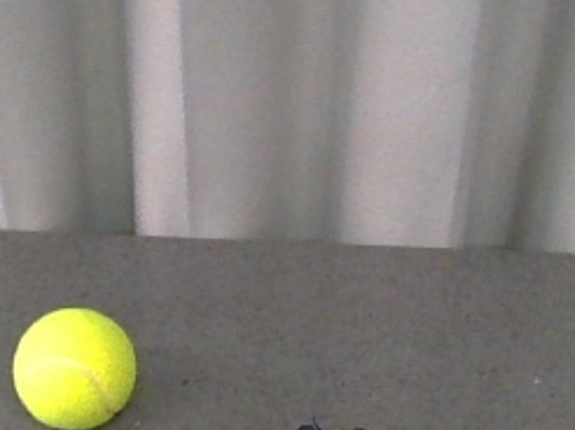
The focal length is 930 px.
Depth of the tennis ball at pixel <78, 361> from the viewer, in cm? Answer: around 49.4 cm
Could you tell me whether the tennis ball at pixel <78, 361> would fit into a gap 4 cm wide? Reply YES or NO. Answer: NO
